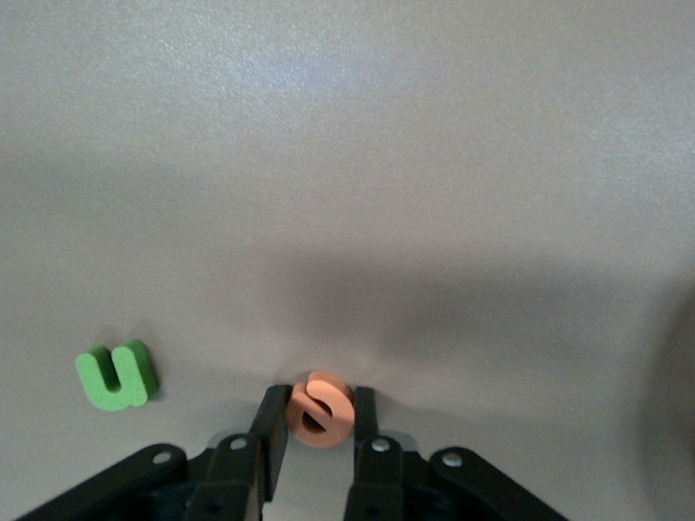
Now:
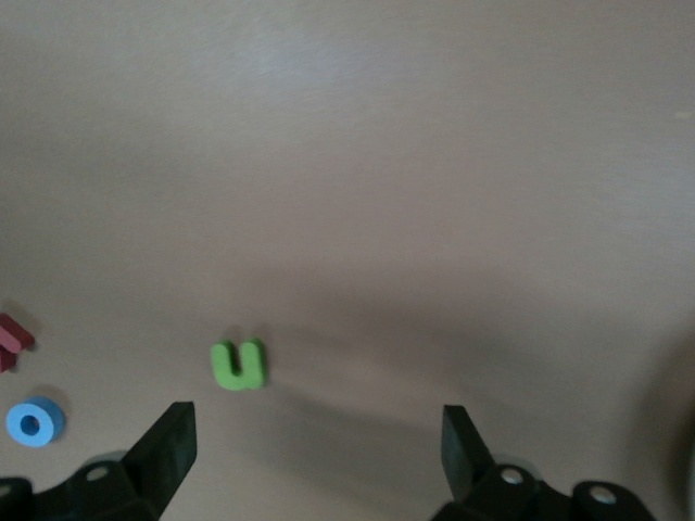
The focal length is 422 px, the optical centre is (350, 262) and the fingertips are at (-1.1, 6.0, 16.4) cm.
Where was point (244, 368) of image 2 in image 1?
[121, 381]
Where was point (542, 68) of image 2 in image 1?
out of view
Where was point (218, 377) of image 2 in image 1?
[91, 395]
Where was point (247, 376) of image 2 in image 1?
[126, 390]
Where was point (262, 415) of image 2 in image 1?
[159, 437]
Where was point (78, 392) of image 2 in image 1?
out of view
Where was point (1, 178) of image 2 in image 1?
out of view
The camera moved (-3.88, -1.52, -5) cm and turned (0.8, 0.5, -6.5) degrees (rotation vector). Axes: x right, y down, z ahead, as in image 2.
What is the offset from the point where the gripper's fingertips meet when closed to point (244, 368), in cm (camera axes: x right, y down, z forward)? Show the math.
Same point in image 1: (121, 381)
Lens distortion: small
Corrected for the turn = (121, 381) rotated by (-0.8, -0.5, 6.5) degrees = (103, 361)
Disparity in x = 103 - 244 = -141 px
Pixels from centre = 103 - 350 = -247 px
Depth = (focal length * move right - pixels from centre * move ahead) / disparity = (422 * (-3.88) - (-247) * (-5)) / (-141) = (-1637.36 - 1235) / (-141) = -2872.36 / (-141) = 20.4 cm
Right of the camera = (x - centre x) * depth / focal length = (244 - 350) * 20.4 / 422 = -5.1 cm
Down from the camera = (y - centre y) * depth / focal length = (368 - 262) * 20.4 / 422 = 5.1 cm
Offset = (right, down, depth) - fingertips = (-5.1, 5.1, 20.4) - (-1.1, 6.0, 16.4) = (-4.0, -0.9, 4.0) cm
Would closing now pinch that exact spot? no
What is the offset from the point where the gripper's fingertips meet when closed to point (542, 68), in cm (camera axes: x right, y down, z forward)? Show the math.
Same point in image 1: out of view, so can't triangulate
Depth by eye ~ 17.8 cm
Right of the camera ~ 8.2 cm
Down from the camera ~ -8.3 cm
Offset = (right, down, depth) - fingertips = (8.2, -8.3, 17.8) - (-1.1, 6.0, 16.4) = (9.3, -14.3, 1.4) cm
Would closing now pinch that exact spot? no
